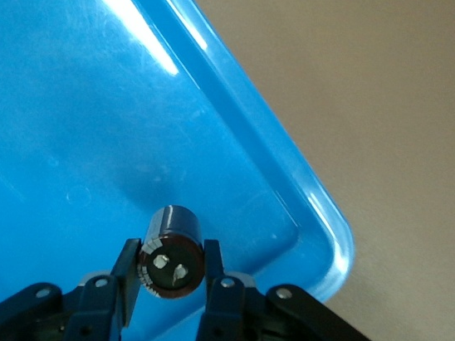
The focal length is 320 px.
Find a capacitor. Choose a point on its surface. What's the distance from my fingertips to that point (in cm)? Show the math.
Where the fingertips would meet: pixel (171, 270), depth ≈ 16.4 cm
Capacitor: pixel (171, 250), depth ≈ 13.9 cm
Ahead = object depth − fingertip depth = 13.9 − 16.4 = -2.5 cm
Right of the fingertips ≈ 0.1 cm
Down from the fingertips ≈ -1.8 cm
Total distance = √(ahead² + right² + down²) = √((-2.5)² + 0.1² + (-1.8)²) = 3.1 cm
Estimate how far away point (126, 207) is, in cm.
21.9
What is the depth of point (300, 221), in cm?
21.1
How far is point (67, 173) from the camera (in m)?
0.217
